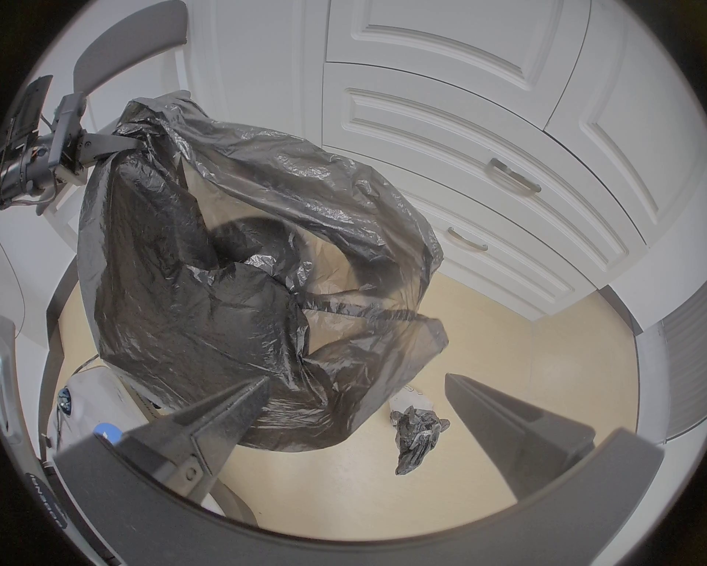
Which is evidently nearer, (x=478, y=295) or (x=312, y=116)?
(x=312, y=116)

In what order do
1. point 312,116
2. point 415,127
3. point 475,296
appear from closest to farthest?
1. point 415,127
2. point 312,116
3. point 475,296

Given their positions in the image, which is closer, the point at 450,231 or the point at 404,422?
the point at 404,422

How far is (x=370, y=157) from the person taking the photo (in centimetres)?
36.6

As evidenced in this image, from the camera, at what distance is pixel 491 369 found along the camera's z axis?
16.65 inches

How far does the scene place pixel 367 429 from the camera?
339mm

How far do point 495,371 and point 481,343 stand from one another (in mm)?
87

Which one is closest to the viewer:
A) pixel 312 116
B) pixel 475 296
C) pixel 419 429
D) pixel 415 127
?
pixel 419 429

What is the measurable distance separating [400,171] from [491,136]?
0.629 feet

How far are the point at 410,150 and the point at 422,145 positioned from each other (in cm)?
2.7

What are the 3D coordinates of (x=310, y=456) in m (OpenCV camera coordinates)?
(-0.087, 0.350, 0.300)

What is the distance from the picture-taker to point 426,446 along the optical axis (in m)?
0.218

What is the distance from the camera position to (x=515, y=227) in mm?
324

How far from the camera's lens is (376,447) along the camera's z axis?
32.0 centimetres

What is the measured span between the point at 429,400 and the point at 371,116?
579mm

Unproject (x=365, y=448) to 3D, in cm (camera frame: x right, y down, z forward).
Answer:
(2.4, 34.1, 31.8)

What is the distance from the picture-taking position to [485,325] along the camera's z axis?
48.7cm

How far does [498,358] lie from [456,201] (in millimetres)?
438

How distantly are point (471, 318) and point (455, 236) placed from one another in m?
0.246

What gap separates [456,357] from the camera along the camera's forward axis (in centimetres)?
43.4

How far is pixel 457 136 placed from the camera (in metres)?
0.256

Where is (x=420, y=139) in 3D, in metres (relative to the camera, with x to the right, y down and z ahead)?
(0.124, -0.265, 0.292)

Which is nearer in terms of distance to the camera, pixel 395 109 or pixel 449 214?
pixel 395 109
